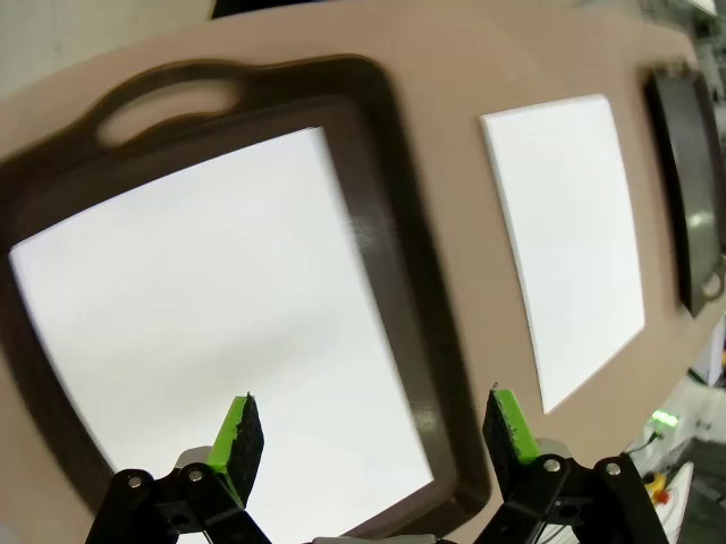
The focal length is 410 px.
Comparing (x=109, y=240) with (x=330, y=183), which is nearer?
(x=109, y=240)

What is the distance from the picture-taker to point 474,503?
32.1 centimetres

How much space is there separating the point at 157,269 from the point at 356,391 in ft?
0.520

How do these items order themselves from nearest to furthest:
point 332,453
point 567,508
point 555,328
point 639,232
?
1. point 567,508
2. point 332,453
3. point 555,328
4. point 639,232

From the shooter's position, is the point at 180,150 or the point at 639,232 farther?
the point at 639,232

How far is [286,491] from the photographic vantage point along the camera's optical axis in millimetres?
268

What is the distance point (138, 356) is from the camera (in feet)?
0.730

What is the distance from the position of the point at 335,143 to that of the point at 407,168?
5.1 centimetres

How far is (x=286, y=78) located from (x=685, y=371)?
0.747 meters

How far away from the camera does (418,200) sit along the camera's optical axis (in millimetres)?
268

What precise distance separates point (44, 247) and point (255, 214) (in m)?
0.136

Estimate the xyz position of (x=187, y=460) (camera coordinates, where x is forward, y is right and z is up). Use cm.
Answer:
(10.0, -4.8, -5.2)

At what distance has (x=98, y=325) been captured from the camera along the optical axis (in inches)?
8.30

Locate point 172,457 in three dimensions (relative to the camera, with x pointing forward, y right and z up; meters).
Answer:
(0.233, -0.123, -0.121)

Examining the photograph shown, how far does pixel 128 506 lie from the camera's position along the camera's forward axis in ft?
0.246

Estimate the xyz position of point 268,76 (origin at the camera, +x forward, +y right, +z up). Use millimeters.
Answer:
(226, -55, 120)

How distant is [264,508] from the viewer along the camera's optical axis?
261mm

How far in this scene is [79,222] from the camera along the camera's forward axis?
0.664 ft

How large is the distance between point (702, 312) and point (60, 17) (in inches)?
68.10

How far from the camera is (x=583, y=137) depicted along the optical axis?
1.222 feet

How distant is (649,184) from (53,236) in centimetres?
62.2

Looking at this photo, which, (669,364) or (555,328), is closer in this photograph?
(555,328)

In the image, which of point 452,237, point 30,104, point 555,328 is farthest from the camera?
point 555,328
